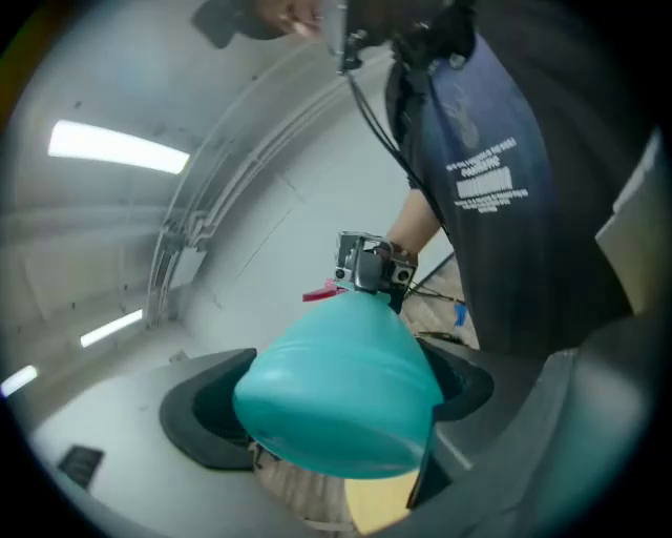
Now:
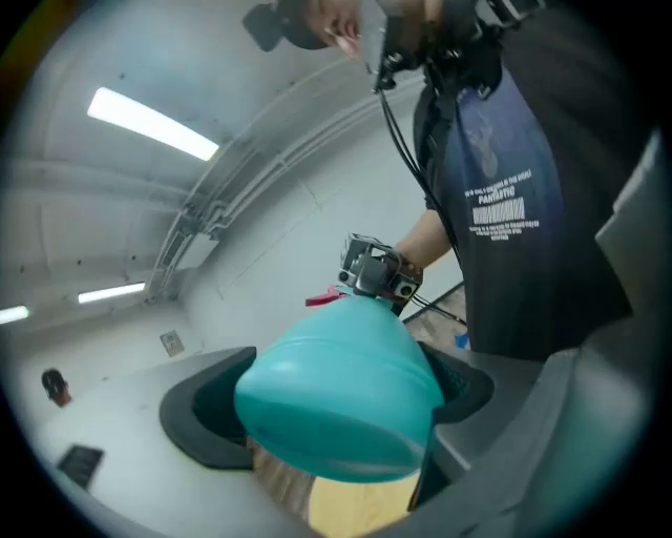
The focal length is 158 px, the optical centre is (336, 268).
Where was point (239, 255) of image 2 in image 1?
[230, 262]
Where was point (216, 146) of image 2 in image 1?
[187, 155]
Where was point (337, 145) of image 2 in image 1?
[310, 134]
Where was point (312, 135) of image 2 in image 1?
[282, 127]
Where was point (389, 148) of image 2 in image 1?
[362, 129]
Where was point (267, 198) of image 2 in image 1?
[247, 199]
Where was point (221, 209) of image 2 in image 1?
[202, 219]
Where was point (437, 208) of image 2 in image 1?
[420, 186]
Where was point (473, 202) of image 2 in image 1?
[456, 176]
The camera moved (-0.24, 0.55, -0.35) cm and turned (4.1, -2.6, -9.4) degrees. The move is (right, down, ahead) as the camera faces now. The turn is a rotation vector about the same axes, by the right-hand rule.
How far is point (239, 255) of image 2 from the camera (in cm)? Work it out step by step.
In image 1: (230, 262)
Lens distortion: too large to triangulate
Depth by eye ≈ 278.3 cm
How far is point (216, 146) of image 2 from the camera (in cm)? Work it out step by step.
In image 1: (187, 155)
Lens distortion: too large to triangulate
Depth by eye ≈ 120.0 cm
